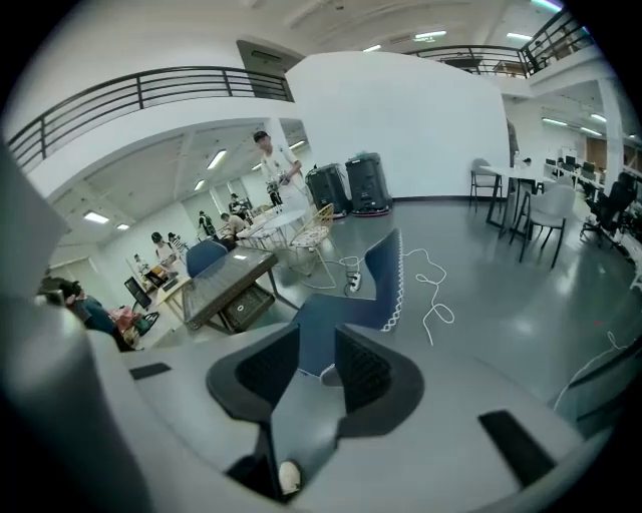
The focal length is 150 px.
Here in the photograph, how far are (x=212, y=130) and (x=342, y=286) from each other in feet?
12.40

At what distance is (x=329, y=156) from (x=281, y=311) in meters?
3.25

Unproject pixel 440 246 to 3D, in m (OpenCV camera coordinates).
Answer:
(1.302, -0.048, 1.384)

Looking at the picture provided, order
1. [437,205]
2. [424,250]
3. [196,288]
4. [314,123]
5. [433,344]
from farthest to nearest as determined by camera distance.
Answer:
[314,123]
[437,205]
[424,250]
[196,288]
[433,344]

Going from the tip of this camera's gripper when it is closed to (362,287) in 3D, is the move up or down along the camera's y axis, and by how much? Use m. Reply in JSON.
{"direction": "down", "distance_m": 0.270}

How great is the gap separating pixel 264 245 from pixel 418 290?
2.70 m

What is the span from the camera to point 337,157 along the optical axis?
2.98m

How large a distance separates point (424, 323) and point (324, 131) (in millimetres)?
3716

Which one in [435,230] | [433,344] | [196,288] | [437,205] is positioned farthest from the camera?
[437,205]

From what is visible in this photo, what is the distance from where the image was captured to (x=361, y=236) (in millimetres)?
2129

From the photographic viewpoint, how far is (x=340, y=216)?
3.06 meters

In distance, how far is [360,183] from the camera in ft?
7.97

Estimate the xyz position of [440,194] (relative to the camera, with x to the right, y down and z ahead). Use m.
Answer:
(2.206, -1.039, 2.248)

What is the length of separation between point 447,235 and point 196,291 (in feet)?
8.05

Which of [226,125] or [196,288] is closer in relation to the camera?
[196,288]

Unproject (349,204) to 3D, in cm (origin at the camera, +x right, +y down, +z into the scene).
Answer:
(62.0, -99.2, 310.8)

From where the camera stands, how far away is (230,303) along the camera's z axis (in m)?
1.13

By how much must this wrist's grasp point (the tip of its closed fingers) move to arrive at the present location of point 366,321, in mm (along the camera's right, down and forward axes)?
(198, 235, 471)

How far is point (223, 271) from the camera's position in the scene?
933mm

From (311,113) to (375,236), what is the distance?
10.239 feet

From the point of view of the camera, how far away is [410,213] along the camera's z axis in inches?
88.10

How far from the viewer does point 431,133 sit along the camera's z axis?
1789mm

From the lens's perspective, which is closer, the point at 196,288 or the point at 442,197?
the point at 196,288

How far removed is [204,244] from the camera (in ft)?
4.24

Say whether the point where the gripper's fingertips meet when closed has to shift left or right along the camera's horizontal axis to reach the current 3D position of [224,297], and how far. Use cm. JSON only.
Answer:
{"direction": "left", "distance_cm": 48.4}

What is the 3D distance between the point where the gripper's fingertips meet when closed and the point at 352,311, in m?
0.61

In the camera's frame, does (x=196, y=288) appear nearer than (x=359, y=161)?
Yes
